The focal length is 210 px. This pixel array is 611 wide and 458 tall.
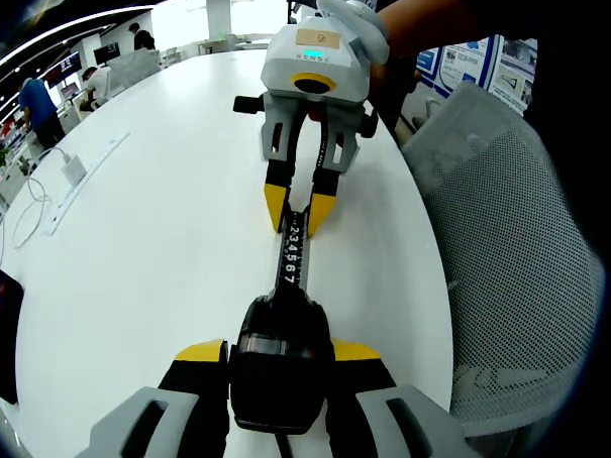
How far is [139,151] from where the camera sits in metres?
0.289

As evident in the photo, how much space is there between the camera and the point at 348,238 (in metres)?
0.220

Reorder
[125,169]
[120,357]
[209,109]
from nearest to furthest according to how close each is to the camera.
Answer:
1. [120,357]
2. [125,169]
3. [209,109]

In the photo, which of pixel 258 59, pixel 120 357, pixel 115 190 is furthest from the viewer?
pixel 258 59

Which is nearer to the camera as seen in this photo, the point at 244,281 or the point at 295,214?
the point at 244,281

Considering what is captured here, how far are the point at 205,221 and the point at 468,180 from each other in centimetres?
34.5

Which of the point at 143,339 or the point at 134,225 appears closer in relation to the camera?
the point at 143,339

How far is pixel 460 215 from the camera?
24.1cm

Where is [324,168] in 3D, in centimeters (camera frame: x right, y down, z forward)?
(1.7, -5.1, 18.0)

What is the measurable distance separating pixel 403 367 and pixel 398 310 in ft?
0.181

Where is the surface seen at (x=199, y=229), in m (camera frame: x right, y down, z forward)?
(-0.110, 0.000, 0.206)

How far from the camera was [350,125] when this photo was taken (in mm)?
167

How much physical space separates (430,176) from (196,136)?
40.0cm

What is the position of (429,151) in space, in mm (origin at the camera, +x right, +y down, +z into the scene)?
(214, -132, 308)

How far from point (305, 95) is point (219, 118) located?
284 millimetres

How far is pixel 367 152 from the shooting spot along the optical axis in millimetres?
323

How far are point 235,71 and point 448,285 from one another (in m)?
0.916

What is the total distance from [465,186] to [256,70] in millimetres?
794

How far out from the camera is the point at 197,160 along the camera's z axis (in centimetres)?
27.4

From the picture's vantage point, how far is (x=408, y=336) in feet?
0.538

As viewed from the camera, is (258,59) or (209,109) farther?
(258,59)

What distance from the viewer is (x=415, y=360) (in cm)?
15.0

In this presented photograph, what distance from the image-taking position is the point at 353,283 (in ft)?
0.625
